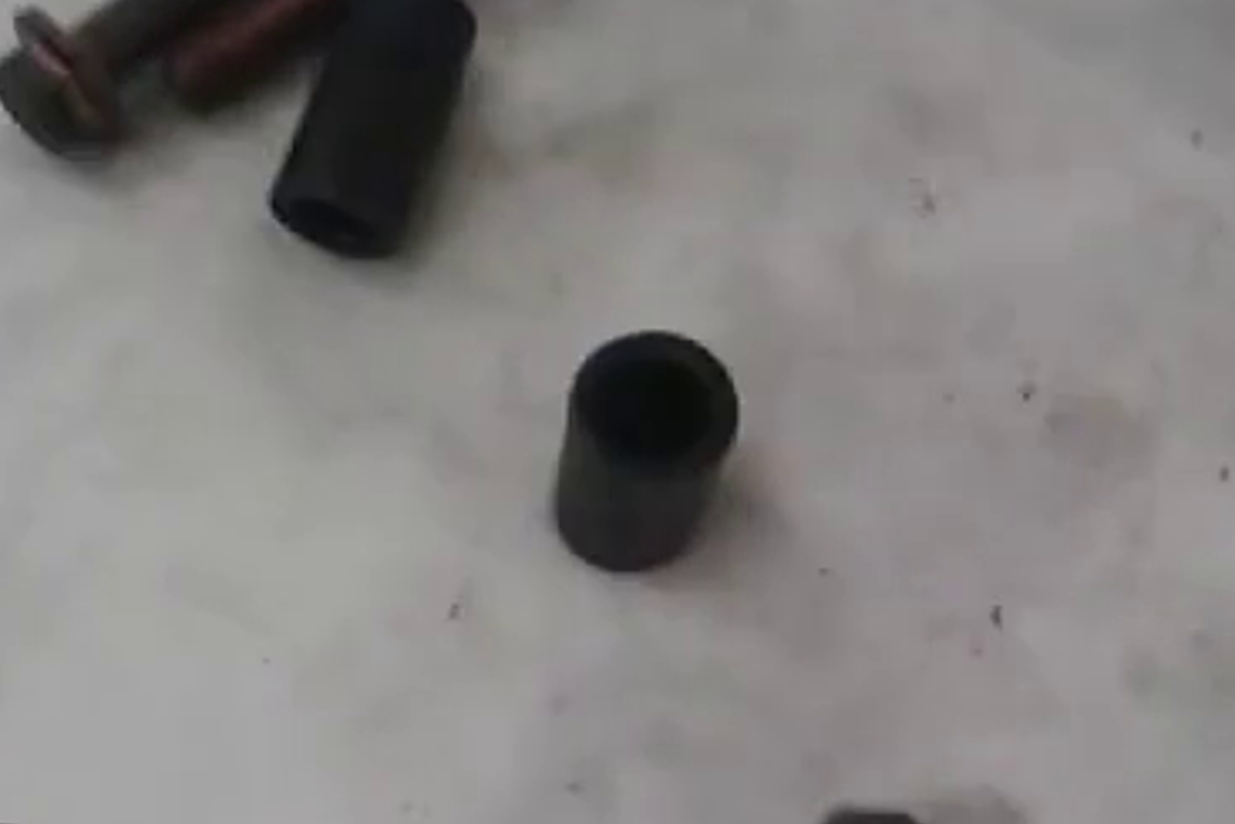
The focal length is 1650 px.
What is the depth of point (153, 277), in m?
0.220
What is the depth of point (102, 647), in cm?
20.3
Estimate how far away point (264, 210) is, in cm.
22.3
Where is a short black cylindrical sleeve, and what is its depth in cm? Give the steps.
Location: (651, 445)
Edge pixels: (564, 439), (720, 465)
Apparent size = √((720 - 564)² + (465 - 439)²) = 158 px
Physical size ≈ 1.7 cm
Depth = focal length × physical size / apparent size = 1650 × 1.7 / 158 = 17.8 cm
